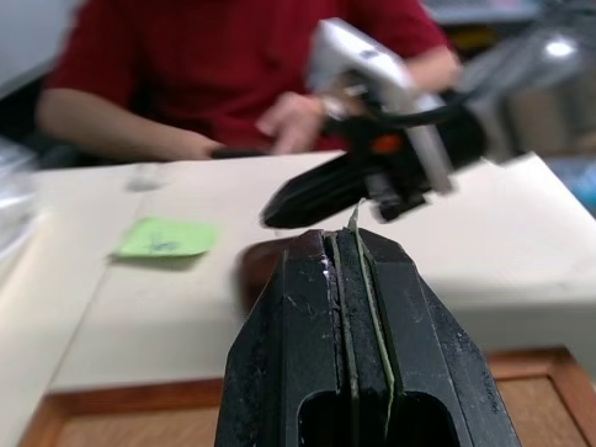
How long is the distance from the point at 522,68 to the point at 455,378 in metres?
0.23

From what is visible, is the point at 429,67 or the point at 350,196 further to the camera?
the point at 429,67

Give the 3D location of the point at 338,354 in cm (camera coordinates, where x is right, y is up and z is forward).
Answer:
(0.5, -1.7, 6.4)

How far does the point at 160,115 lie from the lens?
850 mm

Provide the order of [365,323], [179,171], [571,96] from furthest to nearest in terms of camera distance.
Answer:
[179,171] → [571,96] → [365,323]

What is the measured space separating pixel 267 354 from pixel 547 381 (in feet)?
0.86

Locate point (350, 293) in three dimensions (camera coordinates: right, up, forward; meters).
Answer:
(0.008, -0.010, 0.073)

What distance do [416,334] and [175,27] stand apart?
84.2cm

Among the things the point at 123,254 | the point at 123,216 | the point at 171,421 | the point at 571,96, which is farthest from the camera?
the point at 123,216

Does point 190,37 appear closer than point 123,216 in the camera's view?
No

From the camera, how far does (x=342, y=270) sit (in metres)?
0.08

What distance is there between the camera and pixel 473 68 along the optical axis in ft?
0.90

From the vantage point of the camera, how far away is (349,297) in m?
0.07

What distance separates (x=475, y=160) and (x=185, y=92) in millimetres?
657

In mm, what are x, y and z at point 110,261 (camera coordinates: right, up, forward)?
(-159, -32, 410)

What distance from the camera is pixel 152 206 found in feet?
1.58

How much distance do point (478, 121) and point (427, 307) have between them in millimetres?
210

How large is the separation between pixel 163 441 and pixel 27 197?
0.30 metres

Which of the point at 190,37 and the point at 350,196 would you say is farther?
the point at 190,37

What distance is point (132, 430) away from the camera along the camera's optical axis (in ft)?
0.87

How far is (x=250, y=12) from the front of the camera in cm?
80.1

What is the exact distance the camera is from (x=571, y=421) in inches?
9.98

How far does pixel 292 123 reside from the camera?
76.4 cm
